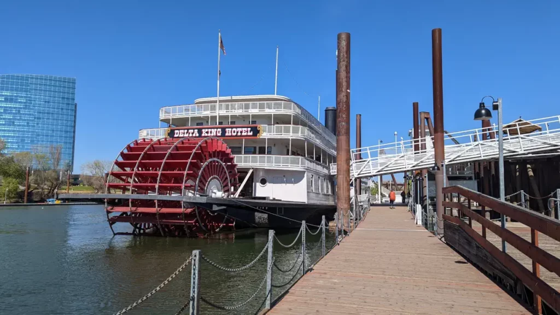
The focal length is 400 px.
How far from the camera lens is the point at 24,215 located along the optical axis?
27453 millimetres

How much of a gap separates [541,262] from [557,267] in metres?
0.34

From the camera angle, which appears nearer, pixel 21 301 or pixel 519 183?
pixel 21 301

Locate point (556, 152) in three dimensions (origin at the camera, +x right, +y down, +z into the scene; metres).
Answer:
(10.50, -0.18, 15.23)

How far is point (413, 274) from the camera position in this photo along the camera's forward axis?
18.8 ft

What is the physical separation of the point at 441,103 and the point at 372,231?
4.43 m

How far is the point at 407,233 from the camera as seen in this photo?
10805 millimetres

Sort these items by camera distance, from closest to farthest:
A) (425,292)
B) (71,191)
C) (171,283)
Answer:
1. (425,292)
2. (171,283)
3. (71,191)

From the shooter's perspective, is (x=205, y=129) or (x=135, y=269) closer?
(x=135, y=269)

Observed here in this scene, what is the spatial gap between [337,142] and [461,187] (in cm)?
645

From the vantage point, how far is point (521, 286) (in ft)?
13.9

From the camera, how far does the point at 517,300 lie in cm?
423

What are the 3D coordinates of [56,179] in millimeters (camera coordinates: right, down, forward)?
(-29423, 2910, 52688)

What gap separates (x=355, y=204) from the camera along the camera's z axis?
45.5 ft

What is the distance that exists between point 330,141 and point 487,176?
30.4ft

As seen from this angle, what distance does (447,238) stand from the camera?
28.2ft

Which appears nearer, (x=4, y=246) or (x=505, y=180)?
(x=4, y=246)

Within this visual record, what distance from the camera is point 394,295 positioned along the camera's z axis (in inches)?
181

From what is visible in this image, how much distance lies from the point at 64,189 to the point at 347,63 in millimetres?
56100

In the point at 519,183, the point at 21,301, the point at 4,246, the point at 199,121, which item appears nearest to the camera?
the point at 21,301

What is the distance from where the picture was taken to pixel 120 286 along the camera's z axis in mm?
8055

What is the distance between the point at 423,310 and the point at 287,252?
879 cm

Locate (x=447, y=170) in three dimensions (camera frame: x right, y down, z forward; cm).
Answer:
(910, 70, 2177)
